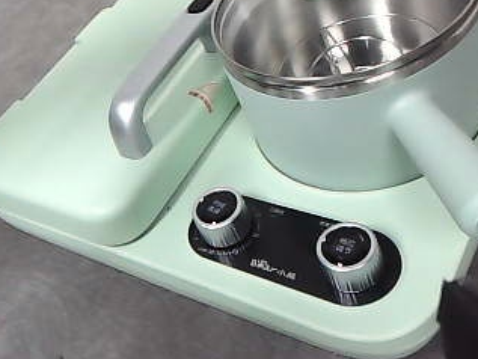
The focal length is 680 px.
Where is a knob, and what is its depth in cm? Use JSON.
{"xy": [223, 220], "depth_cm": 41.1}
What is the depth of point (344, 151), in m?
0.387
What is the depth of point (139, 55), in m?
0.535
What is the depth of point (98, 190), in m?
0.446
